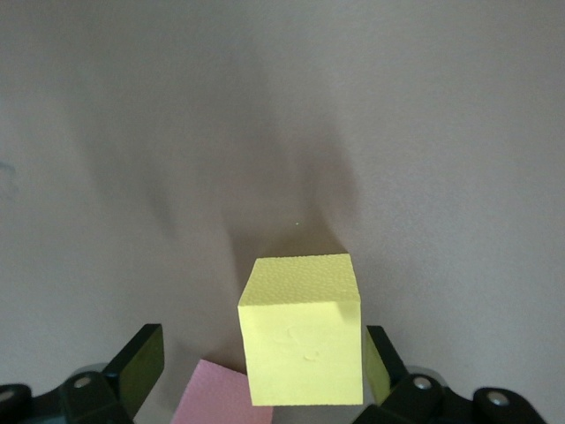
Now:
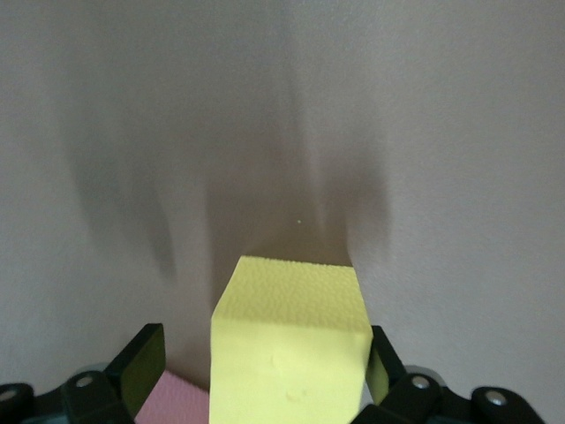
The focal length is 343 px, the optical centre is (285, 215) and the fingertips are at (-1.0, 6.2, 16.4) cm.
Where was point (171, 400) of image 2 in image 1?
[219, 384]
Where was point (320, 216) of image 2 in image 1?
[313, 216]
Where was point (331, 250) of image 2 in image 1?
[328, 242]
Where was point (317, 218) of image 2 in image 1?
[311, 218]
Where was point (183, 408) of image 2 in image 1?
[230, 389]
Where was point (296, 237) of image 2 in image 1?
[297, 236]
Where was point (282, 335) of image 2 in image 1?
[292, 312]
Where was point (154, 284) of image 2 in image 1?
[190, 292]
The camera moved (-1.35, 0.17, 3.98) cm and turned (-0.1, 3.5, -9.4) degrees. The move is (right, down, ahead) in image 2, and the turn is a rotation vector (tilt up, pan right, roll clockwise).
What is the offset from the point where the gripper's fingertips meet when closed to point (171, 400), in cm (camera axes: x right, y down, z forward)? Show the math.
In image 1: (219, 384)
Lens distortion: small
Corrected for the turn = (219, 384) rotated by (0.1, -3.5, 9.4) degrees = (170, 371)
Disparity in y = 371 - 400 = -29 px
Pixels from centre = 371 - 215 = 156 px
Depth = (focal length * move down - pixels from centre * move ahead) / disparity = (343 * 0.17 - 156 * 3.98) / (-29) = (58.31 - 620.88) / (-29) = -562.57 / (-29) = 19.4 cm
Right of the camera = (x - centre x) * depth / focal length = (171 - 285) * 19.4 / 343 = -6.4 cm
Down from the camera = (y - centre y) * depth / focal length = (400 - 215) * 19.4 / 343 = 10.5 cm
Offset = (right, down, depth) - fingertips = (-6.4, 10.5, 19.4) - (-1.0, 6.2, 16.4) = (-5.4, 4.3, 3.0) cm
Between the fingers? no
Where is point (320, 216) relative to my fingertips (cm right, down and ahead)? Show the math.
In image 1: (313, 216)
Lens distortion: small
Corrected for the turn = (313, 216) rotated by (0.1, -3.5, 9.4) degrees = (292, 218)
Disparity in x = 292 - 320 = -28 px
Pixels from centre = 292 - 285 = 7 px
Depth = (focal length * move right - pixels from centre * move ahead) / disparity = (343 * (-1.35) - 7 * 3.98) / (-28) = (-463.05 - 27.86) / (-28) = -490.91 / (-28) = 17.5 cm
Right of the camera = (x - centre x) * depth / focal length = (320 - 285) * 17.5 / 343 = 1.8 cm
Down from the camera = (y - centre y) * depth / focal length = (216 - 215) * 17.5 / 343 = 0.1 cm
Offset = (right, down, depth) - fingertips = (1.8, 0.1, 17.5) - (-1.0, 6.2, 16.4) = (2.8, -6.1, 1.1) cm
Between the fingers? no
